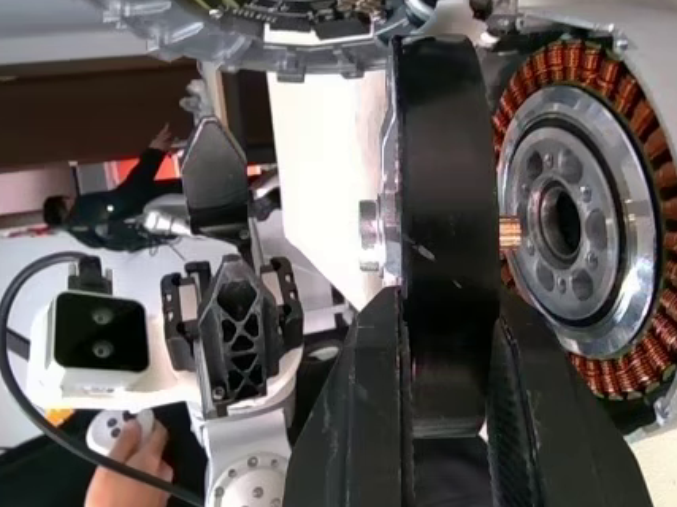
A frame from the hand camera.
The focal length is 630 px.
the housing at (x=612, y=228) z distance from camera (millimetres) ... 133
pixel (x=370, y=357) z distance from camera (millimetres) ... 78
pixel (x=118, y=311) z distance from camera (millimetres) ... 278
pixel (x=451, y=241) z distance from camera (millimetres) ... 87
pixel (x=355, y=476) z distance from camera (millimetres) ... 65
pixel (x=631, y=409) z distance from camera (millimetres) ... 137
